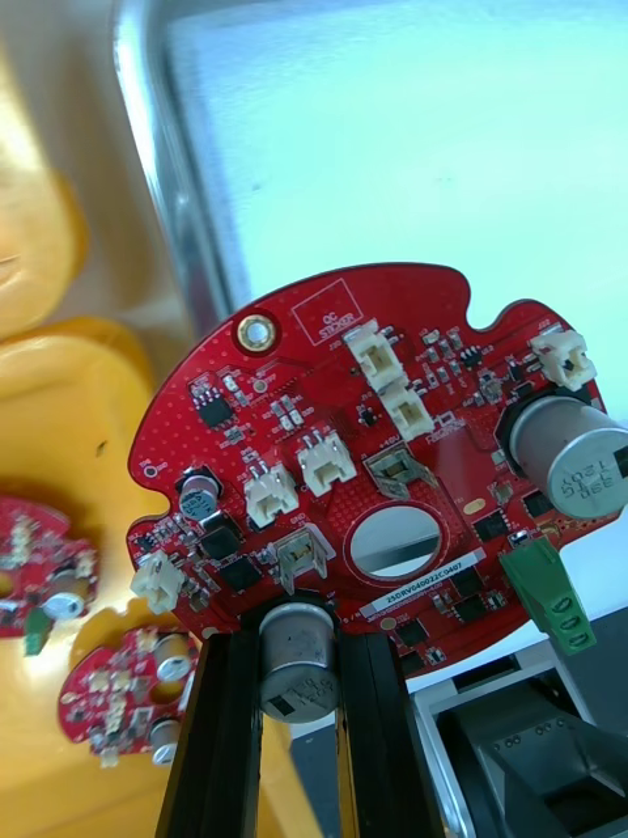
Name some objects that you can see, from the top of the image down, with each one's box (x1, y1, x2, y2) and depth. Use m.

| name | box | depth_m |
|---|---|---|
| metal tray | [114, 0, 628, 418] | 0.201 |
| yellow plastic tray | [0, 318, 321, 838] | 0.221 |

